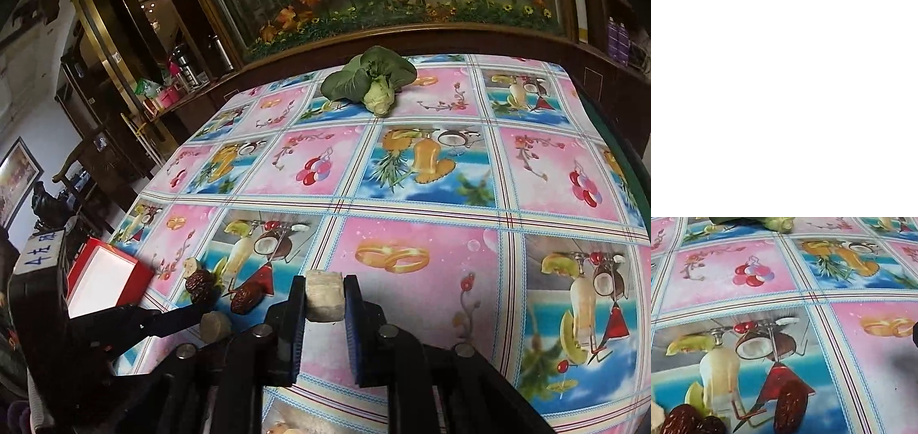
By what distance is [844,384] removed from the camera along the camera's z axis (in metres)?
0.15

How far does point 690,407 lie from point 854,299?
0.535 ft

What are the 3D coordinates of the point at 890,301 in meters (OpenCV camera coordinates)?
(0.100, -0.026, 0.221)

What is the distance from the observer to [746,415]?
0.440 ft

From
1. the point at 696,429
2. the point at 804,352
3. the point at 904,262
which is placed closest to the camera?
the point at 696,429

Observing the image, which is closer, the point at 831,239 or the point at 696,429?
the point at 696,429

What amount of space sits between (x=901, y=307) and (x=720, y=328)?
0.16 meters

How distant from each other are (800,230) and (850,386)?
267 millimetres

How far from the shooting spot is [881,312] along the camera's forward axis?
0.681ft

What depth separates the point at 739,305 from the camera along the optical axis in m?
0.21

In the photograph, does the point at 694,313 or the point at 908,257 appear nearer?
the point at 694,313

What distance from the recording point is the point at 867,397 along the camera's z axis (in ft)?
0.47

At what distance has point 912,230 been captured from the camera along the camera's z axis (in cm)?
41.5

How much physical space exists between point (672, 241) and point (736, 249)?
118 millimetres

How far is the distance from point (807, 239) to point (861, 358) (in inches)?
8.07

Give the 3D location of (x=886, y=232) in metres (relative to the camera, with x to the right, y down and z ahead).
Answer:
(0.169, -0.167, 0.379)

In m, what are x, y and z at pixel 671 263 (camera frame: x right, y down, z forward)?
(-0.133, -0.083, 0.275)

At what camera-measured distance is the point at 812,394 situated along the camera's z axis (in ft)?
0.48

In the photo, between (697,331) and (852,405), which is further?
(697,331)

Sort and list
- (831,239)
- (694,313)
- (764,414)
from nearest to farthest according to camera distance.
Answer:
(764,414) → (694,313) → (831,239)

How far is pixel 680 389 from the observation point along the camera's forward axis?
146 mm

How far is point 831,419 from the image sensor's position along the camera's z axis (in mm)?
133

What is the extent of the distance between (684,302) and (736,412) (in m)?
0.12
